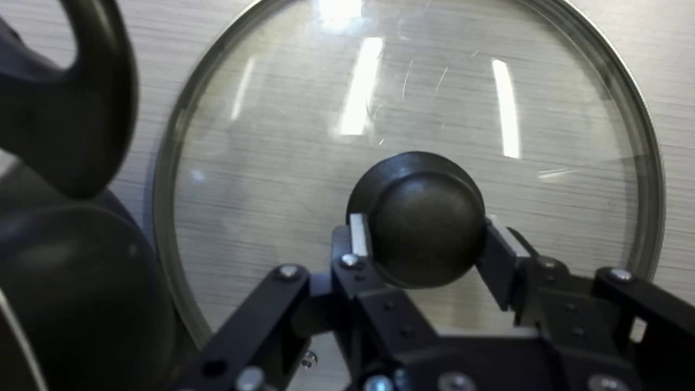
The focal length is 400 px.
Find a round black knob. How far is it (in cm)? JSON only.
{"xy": [416, 196], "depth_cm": 15.4}
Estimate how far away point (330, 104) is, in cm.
20.8
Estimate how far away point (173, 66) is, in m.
0.209
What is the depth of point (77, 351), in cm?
12.1
